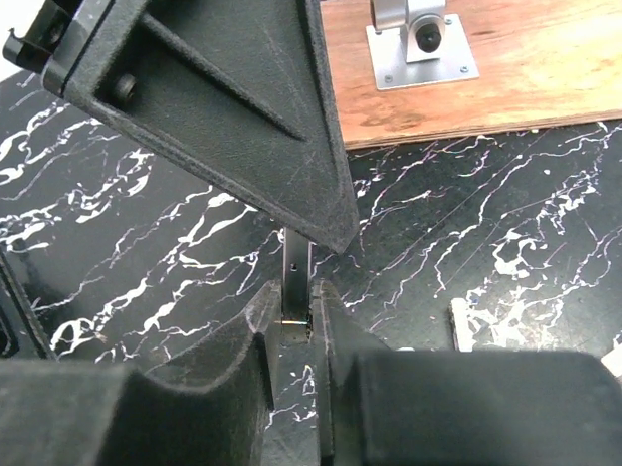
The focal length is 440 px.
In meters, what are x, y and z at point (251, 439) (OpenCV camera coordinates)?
(-0.011, 0.038, 0.079)

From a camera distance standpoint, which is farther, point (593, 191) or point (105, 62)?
point (593, 191)

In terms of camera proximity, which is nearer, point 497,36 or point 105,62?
point 105,62

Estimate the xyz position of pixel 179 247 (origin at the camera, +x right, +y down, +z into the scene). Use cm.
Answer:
(-11.6, 1.3, 38.6)

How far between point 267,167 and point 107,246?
1.083ft

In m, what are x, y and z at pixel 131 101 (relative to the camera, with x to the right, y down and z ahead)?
(-0.044, -0.032, 0.106)

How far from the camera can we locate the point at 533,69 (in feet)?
1.369

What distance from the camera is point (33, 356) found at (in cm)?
35.3

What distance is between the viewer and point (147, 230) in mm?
401

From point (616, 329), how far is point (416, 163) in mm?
203

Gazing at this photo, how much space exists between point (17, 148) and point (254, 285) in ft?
1.088

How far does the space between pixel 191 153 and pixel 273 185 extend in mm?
24

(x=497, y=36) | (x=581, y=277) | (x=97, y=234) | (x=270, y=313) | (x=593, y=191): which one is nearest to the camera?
(x=270, y=313)

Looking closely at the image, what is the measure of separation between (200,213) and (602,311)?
0.334 meters

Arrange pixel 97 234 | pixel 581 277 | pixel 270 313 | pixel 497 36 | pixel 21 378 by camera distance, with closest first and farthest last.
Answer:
pixel 21 378 < pixel 270 313 < pixel 581 277 < pixel 97 234 < pixel 497 36

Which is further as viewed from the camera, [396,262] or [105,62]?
[396,262]

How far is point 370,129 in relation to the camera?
1.335 ft

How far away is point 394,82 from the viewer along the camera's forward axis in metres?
0.428

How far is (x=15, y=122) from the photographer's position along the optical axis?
1.656 ft

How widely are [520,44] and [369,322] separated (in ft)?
1.069

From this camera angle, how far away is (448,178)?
0.383 meters

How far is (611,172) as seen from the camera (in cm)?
36.4

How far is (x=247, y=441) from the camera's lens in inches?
2.96
